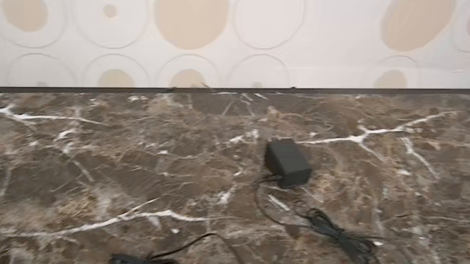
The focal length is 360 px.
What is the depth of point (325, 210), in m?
0.389
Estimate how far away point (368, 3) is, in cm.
50.7
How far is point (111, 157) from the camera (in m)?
0.427
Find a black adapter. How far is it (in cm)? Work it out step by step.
Pixel: (288, 165)
Opposite edges: (273, 140), (298, 185)
Apparent size = sqrt((298 - 273)**2 + (185 - 140)**2) = 51 px
True size ~ 5.6 cm
Distance from the camera = focal length * true size / apparent size = 360 * 5.6 / 51 = 39.5 cm
